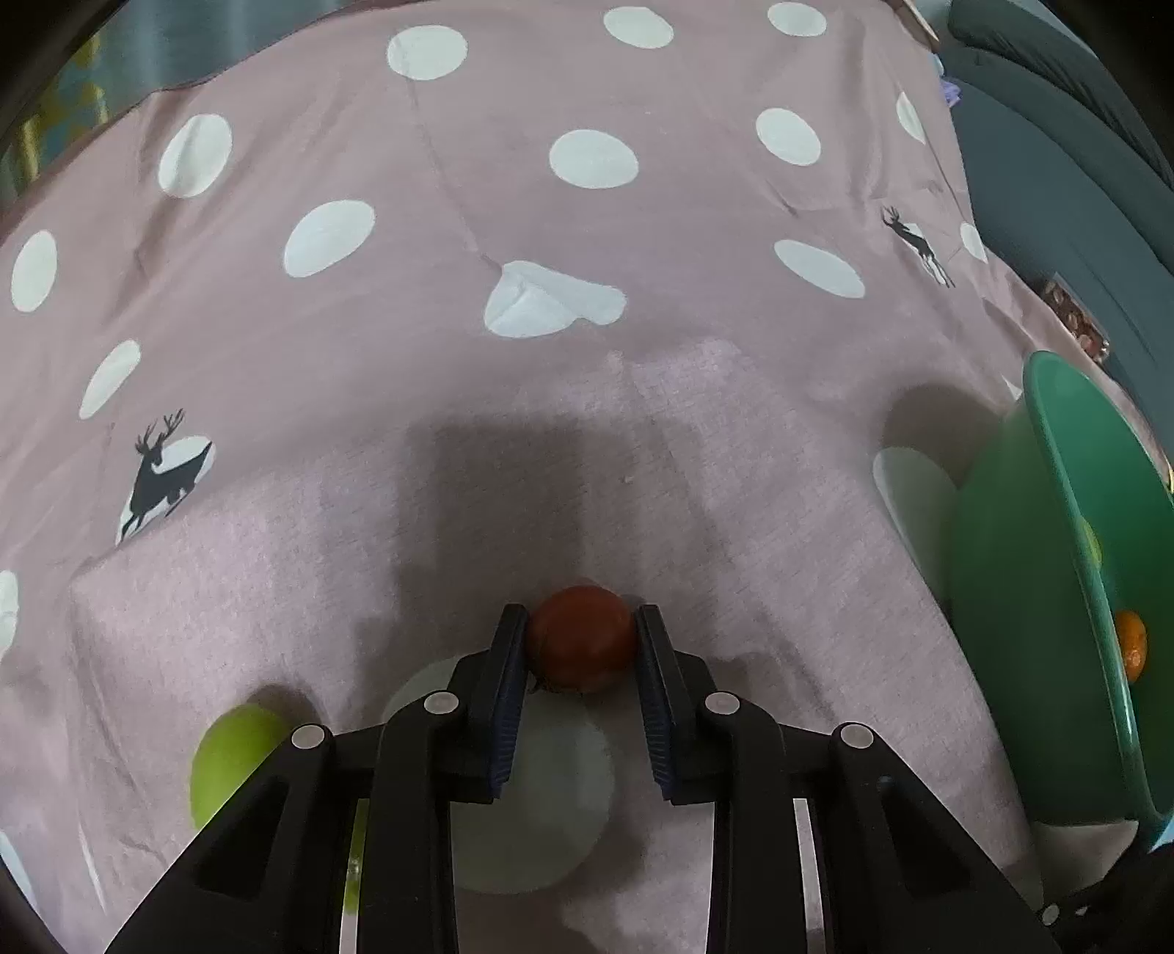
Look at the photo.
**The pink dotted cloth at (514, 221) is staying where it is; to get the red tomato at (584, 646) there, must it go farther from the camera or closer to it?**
farther

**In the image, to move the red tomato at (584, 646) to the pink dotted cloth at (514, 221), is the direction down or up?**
up

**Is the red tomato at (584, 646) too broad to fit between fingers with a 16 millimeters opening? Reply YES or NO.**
YES

